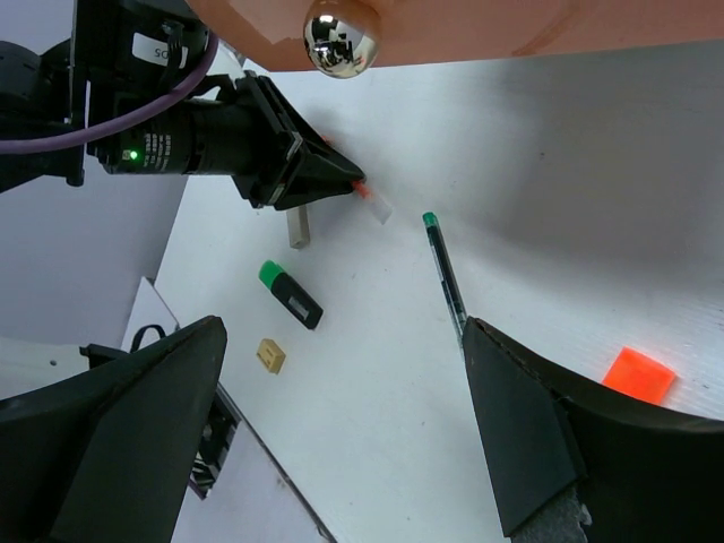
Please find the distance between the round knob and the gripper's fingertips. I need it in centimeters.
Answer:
9.1 centimeters from the fingertips.
